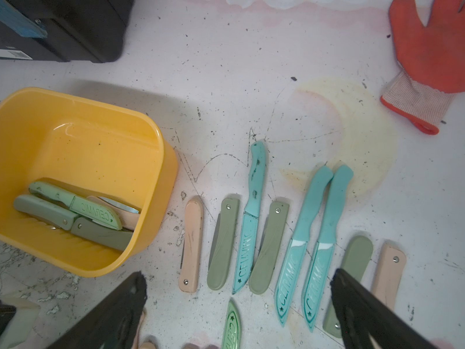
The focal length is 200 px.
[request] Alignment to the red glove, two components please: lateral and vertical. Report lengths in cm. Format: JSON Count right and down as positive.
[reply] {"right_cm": 24.7, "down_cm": -10.2}
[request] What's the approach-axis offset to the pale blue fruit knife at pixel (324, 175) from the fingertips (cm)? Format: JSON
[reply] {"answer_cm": 14.2}
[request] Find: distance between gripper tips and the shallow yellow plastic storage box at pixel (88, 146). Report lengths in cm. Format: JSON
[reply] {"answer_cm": 30.4}
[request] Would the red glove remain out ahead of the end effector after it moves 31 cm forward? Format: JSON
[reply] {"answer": false}
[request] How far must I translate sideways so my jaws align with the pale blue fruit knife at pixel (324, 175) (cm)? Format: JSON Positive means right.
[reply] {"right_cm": 10.2}
